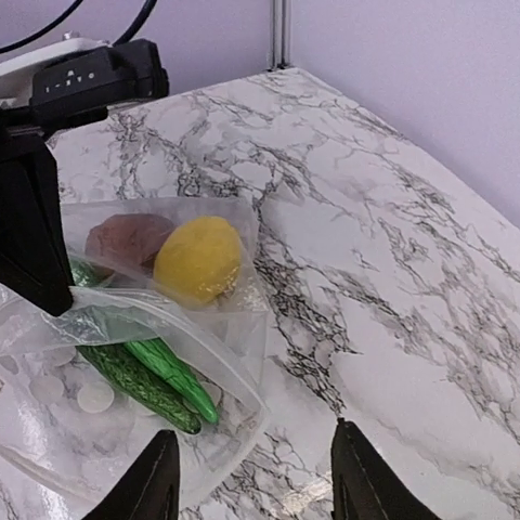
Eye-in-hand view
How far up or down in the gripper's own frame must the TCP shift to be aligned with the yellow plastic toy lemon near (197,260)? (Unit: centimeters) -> down: 4.1 centimeters
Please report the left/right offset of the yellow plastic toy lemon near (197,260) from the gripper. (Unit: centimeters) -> left: 3.9 centimeters
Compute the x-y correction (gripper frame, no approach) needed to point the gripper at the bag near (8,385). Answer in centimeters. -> left: 21.3 centimeters / down: 13.3 centimeters
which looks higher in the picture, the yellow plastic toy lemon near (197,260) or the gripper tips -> the yellow plastic toy lemon near (197,260)
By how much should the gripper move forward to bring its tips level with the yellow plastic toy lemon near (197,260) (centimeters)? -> about 19.8 centimeters
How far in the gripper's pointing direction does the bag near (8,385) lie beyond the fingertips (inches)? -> about 5.3 inches
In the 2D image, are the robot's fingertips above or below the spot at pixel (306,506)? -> above
